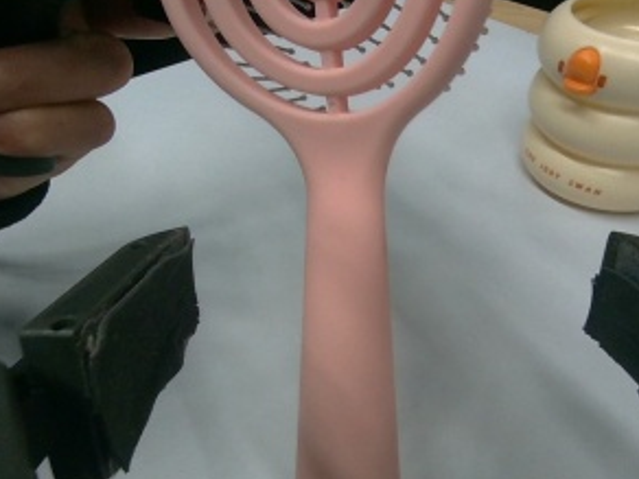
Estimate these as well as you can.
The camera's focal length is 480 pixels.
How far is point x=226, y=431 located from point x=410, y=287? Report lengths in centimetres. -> Roughly 11.3 centimetres.
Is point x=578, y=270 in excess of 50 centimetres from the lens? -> No.
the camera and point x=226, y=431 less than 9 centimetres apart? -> No.
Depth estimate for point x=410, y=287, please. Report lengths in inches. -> Roughly 9.8 inches.
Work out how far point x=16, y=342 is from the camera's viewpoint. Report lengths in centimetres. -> Roughly 26.3 centimetres.
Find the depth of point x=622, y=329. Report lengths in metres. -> Roughly 0.083 metres.
